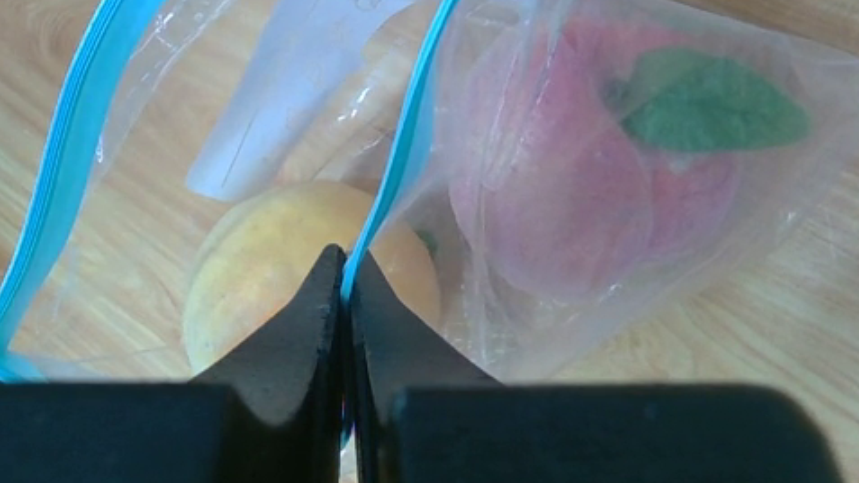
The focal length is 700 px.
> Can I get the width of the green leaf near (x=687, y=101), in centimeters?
approximately 3 cm
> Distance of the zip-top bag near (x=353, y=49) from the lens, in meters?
approximately 0.25 m
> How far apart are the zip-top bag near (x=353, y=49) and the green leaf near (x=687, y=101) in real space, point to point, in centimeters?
approximately 11 cm
